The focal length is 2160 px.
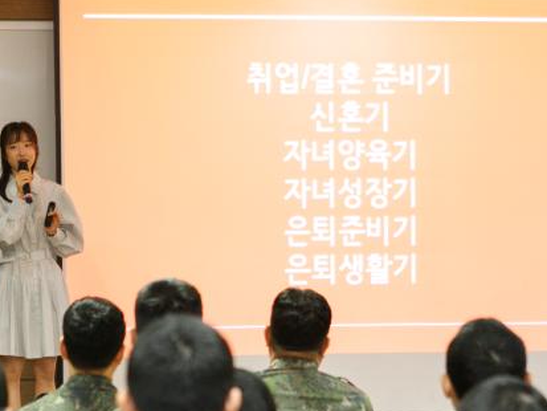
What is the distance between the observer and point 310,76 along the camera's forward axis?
11089mm

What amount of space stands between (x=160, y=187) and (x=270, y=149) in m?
0.60

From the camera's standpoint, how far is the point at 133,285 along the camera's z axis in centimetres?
1086

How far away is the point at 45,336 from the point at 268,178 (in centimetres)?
167

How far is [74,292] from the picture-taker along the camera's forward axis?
35.3ft

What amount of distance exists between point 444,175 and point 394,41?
0.74 m

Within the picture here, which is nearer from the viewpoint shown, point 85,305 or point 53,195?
point 85,305

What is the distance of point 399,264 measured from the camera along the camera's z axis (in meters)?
11.2

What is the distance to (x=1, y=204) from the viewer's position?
33.0 feet

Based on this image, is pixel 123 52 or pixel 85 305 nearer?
pixel 85 305

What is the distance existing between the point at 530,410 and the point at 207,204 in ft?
25.1

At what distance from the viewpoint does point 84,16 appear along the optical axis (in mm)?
10777

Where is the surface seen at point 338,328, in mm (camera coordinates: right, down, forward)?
(334, 631, 11122)

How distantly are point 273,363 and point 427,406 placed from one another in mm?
5261

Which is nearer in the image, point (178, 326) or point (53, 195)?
point (178, 326)

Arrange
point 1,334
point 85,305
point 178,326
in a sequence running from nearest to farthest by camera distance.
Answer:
point 178,326 < point 85,305 < point 1,334

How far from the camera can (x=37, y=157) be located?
1071 cm

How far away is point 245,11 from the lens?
11018 mm

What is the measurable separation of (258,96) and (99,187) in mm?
948

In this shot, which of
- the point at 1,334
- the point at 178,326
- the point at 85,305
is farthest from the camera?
the point at 1,334

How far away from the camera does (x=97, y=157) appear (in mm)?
10813

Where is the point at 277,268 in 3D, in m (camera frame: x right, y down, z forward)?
(0.02, 0.32, 10.99)

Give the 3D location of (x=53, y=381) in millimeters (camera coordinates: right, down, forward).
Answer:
(-1055, 842, 10341)
